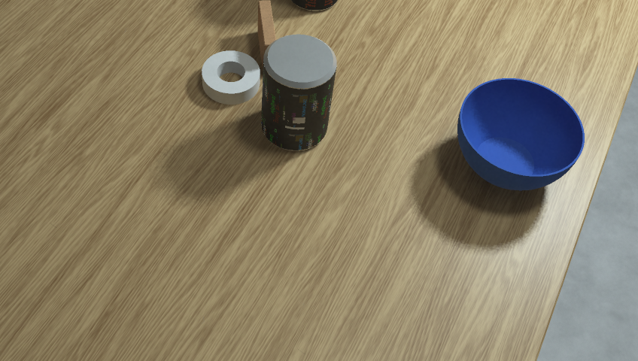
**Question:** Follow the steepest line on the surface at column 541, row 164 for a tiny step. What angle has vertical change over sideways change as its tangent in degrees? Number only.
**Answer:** 42

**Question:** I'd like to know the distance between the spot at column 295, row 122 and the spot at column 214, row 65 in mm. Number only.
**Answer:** 144

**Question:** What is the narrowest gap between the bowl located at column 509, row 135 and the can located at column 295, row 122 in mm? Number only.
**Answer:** 135

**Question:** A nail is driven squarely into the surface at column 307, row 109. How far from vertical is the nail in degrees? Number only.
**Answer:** 90

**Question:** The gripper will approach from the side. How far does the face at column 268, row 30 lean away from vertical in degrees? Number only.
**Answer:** 90

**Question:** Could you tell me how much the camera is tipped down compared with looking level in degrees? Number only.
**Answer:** 55

